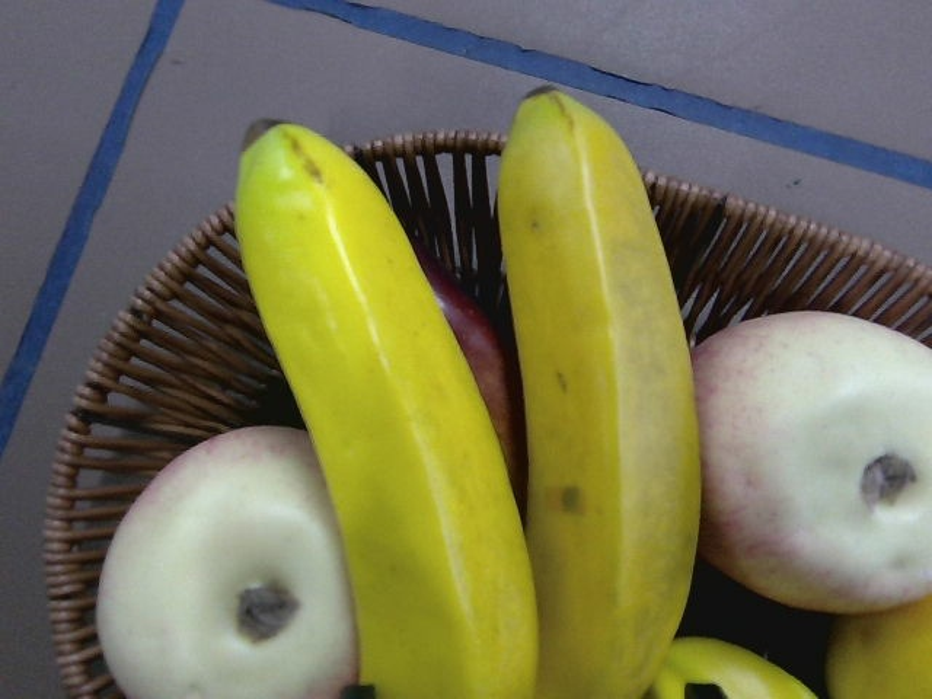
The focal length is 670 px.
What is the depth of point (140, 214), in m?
0.24
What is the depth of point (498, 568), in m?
0.13
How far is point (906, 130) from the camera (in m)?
0.24
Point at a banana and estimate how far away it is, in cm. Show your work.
Location: (603, 348)
Endpoints: (524, 398), (692, 385)
Size in pixels = sqrt((692 - 524)^2 + (398 - 385)^2) = 169 px
True size ≈ 3.7 cm
Distance = focal length * true size / size in pixels = 670 * 3.7 / 169 = 14.7 cm
